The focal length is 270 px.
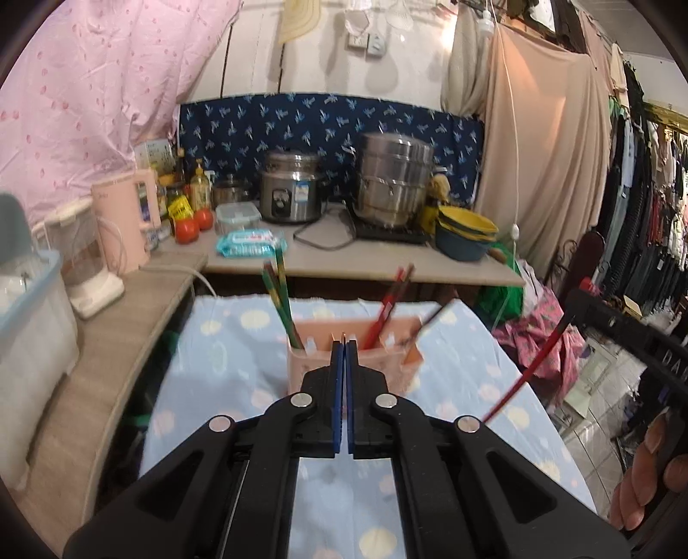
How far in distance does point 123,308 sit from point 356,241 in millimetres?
725

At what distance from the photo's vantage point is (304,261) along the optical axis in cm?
72.8

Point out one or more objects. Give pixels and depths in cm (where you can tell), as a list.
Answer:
- rice cooker [290,194]: 87.1 cm
- clear bin [26,310]
- pink kettle [125,219]: 46.3 cm
- spotted blue tablecloth [224,344]: 44.0 cm
- pink perforated utensil basket [301,361]: 28.1 cm
- steel pot [396,185]: 82.0 cm

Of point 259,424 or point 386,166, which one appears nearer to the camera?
point 259,424

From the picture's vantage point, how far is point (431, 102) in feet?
3.542

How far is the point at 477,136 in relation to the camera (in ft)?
3.385

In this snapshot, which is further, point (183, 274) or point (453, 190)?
point (453, 190)

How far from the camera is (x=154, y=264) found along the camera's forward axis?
22.09 inches

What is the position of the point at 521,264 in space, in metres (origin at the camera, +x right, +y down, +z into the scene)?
(0.868, -0.073, 1.087)

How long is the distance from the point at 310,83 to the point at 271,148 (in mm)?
377

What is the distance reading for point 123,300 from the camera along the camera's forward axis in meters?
0.425

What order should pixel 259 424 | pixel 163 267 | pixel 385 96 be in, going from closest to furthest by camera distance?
pixel 259 424 < pixel 163 267 < pixel 385 96

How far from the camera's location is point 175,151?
0.962 m

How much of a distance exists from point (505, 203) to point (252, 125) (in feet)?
4.069

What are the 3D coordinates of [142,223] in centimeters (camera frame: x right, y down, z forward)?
(-51.5, -14.1, 52.2)

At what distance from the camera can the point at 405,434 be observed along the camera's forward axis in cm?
6.2

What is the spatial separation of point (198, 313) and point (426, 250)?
75.8cm

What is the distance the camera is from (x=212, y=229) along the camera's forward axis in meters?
0.851
